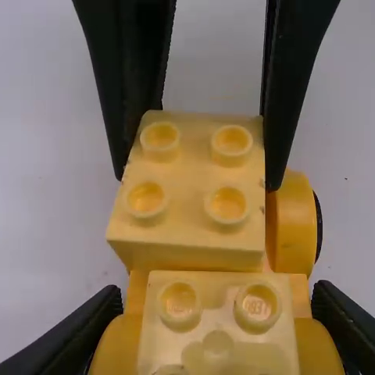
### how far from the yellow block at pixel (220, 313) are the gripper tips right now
32 millimeters

